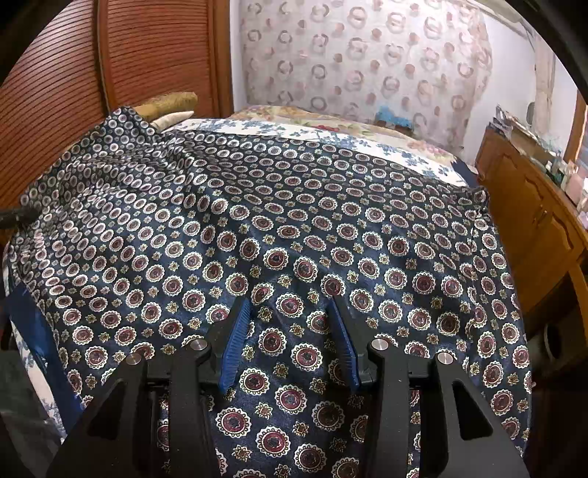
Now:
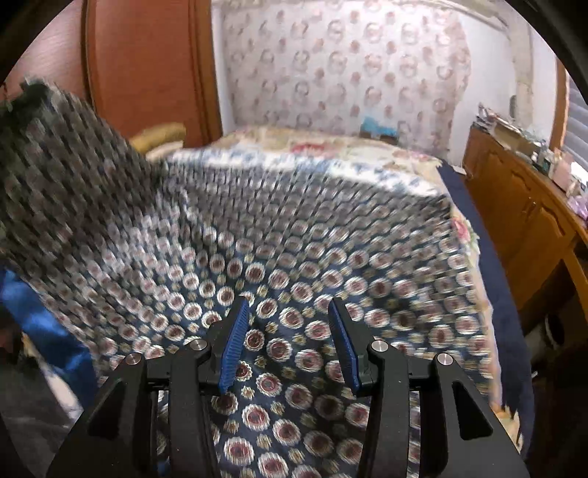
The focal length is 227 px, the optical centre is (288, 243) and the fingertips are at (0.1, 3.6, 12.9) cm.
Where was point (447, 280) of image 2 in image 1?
[491, 280]
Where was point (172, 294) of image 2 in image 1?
[168, 275]
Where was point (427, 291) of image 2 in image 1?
[473, 290]
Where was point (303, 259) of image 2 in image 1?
[334, 242]
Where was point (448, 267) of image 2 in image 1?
[491, 265]
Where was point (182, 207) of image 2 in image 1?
[188, 172]
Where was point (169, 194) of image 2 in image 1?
[173, 157]
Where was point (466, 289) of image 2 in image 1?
[511, 292]
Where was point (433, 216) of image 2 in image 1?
[470, 208]
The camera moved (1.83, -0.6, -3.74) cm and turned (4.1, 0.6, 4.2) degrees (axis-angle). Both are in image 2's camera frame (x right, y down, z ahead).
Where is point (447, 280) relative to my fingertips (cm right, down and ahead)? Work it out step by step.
Match in image 1: (491, 280)
Lens distortion: too large to triangulate
Depth ≈ 14.9 cm
Right of the camera ≈ 13.0 cm
Down from the camera ≈ 3.0 cm
Offset = (right, down, depth) - fingertips = (13.0, 3.0, 14.9) - (0.1, 3.6, 12.9) = (12.9, -0.6, 2.0) cm
Would closing now pinch that exact spot? no
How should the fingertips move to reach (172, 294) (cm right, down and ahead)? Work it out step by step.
Match in image 1: (168, 275)
Lens distortion: too large to triangulate
Depth ≈ 17.6 cm
Right of the camera ≈ -10.1 cm
Down from the camera ≈ 4.4 cm
Offset = (right, down, depth) - fingertips = (-10.1, 4.4, 17.6) - (0.1, 3.6, 12.9) = (-10.2, 0.8, 4.7) cm
Would closing now pinch that exact spot? no
